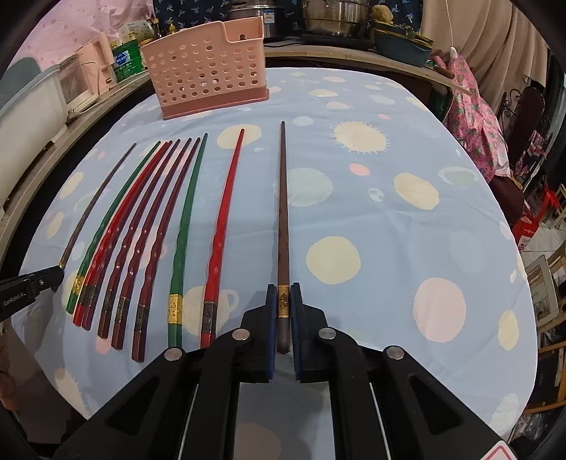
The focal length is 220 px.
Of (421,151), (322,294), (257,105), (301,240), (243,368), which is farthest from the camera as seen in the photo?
(257,105)

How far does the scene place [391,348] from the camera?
0.215 ft

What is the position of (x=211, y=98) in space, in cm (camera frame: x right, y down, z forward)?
(-11.3, -21.5, 27.6)

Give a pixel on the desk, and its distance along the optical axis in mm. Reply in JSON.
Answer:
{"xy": [407, 226], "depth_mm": 150}

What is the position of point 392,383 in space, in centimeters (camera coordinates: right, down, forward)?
(3.4, 4.6, 5.2)

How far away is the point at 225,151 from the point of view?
0.214m

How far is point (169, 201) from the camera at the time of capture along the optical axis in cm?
17.5

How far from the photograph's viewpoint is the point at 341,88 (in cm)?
31.8

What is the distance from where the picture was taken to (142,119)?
318 millimetres

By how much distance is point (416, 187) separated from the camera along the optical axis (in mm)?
172

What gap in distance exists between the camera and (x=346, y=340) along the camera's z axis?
7.2 cm

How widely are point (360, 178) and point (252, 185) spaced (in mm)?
95

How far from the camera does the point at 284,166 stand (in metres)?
0.192

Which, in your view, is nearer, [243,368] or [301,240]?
[243,368]

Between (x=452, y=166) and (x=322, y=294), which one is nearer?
(x=322, y=294)

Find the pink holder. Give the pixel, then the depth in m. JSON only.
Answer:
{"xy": [209, 67], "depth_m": 0.232}

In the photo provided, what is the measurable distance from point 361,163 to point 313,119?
0.100 meters

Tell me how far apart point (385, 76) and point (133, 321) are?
883mm

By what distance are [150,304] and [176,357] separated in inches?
3.39
